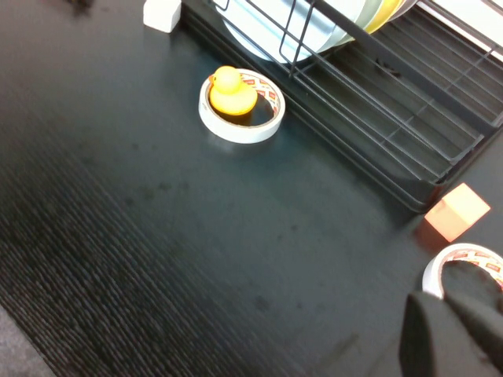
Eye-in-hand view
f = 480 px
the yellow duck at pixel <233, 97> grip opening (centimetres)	5.4
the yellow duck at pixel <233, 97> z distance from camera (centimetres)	51.3
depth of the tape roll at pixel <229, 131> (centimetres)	49.8
